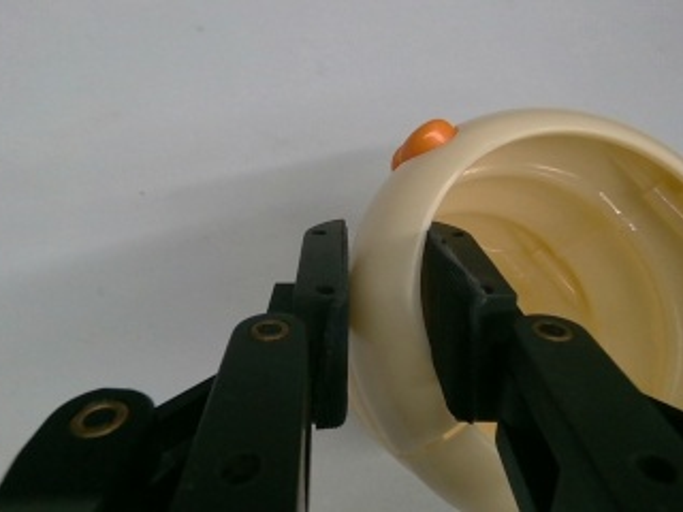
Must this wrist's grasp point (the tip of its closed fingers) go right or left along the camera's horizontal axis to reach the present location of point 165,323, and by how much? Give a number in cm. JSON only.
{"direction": "left", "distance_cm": 8.3}

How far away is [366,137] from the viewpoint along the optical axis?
23.7cm

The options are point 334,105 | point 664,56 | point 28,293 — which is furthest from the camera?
point 664,56

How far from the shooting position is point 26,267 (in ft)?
0.587

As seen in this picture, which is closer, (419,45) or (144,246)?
(144,246)

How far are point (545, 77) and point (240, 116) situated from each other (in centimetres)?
19.2

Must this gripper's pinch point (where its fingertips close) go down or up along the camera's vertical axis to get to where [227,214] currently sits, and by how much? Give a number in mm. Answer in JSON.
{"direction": "up", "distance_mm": 26}

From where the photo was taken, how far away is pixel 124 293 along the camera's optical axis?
0.186 meters

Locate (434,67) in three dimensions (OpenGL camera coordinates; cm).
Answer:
(5.3, 10.8, -26.3)

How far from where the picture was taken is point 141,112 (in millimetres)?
209

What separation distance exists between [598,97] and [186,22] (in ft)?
0.825

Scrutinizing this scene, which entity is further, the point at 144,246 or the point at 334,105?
the point at 334,105

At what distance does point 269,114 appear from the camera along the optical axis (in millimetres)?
226

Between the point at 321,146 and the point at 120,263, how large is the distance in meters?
0.105

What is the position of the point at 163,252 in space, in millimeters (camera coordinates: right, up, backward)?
(-74, 1, -194)

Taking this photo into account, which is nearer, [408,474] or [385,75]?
[408,474]

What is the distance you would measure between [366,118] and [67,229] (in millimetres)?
147

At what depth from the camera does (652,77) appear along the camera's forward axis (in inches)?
12.42

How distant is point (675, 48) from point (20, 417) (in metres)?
0.448

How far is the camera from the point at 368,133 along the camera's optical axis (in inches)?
9.37

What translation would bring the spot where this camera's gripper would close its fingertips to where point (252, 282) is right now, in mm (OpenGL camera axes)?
(-50, -4, -87)

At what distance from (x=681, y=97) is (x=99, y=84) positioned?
367 millimetres

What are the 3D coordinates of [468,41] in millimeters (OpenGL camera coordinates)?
(77, 129, -276)

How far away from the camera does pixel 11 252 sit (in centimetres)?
17.9

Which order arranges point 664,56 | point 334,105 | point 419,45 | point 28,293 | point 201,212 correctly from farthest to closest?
point 664,56 > point 419,45 > point 334,105 > point 201,212 > point 28,293

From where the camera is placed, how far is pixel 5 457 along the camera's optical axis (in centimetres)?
16.1

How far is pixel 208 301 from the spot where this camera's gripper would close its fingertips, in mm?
105
